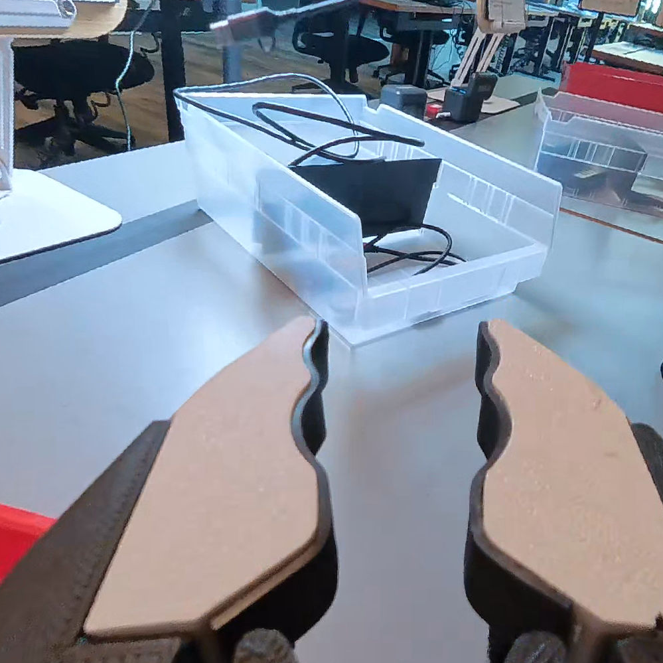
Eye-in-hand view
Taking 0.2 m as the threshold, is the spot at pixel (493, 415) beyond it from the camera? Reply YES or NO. NO
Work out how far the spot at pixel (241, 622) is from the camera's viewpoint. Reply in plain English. The depth of the spot at pixel (241, 622) is 6.5 cm.
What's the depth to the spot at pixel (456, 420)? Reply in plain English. In this image, the depth of the spot at pixel (456, 420) is roughly 33.4 cm.
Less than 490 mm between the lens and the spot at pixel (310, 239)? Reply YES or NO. YES
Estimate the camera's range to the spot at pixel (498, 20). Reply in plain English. In this image, the depth of the spot at pixel (498, 20) is roughly 106.4 cm.
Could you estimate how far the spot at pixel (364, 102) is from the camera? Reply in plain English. The spot at pixel (364, 102) lies at roughly 61.1 cm from the camera.
